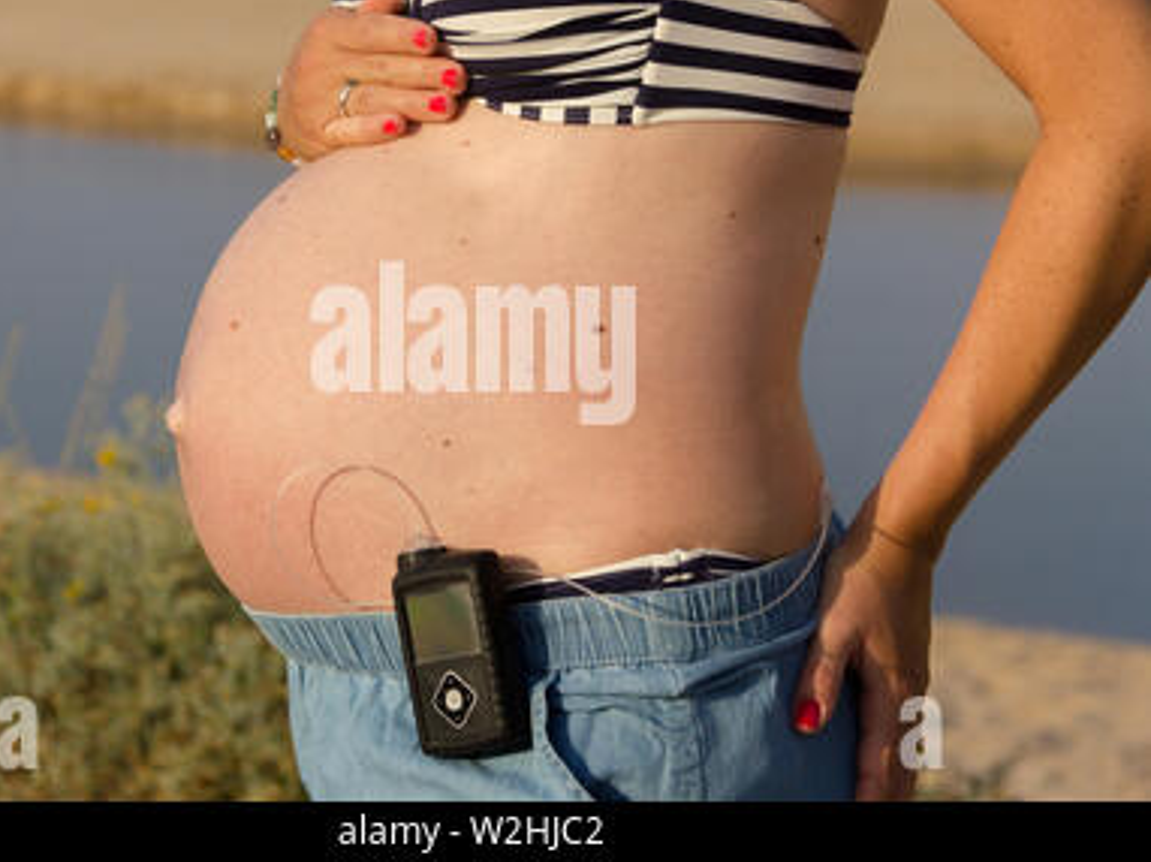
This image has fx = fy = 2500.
(1) What would you say the width of the black insulin pump is? Give it in cm. Digits only.
Solution: 4.9
(2) Quick question, how long is the black insulin pump? Give it in cm. Digits only.
Solution: 9.6
